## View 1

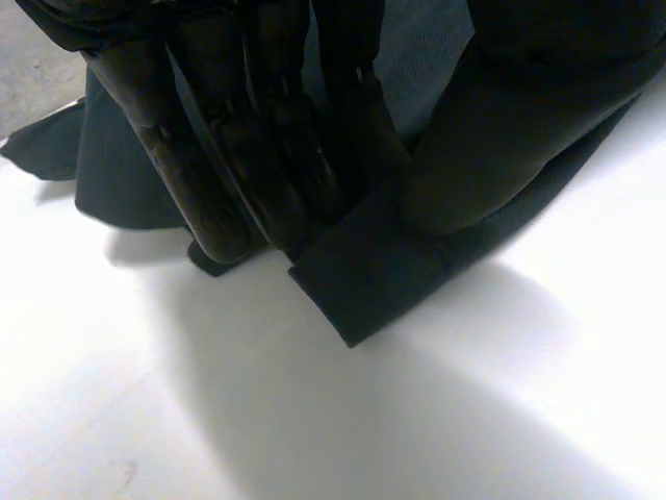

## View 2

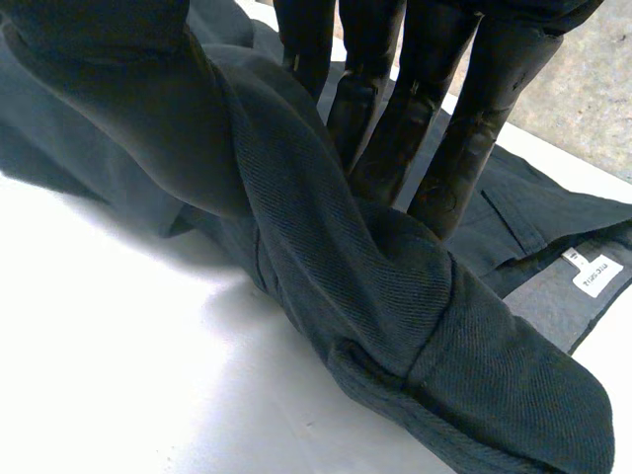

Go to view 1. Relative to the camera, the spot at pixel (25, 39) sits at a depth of 19 in.
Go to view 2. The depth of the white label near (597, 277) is 11 in.
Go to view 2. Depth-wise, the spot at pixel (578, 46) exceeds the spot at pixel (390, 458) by 15 in.
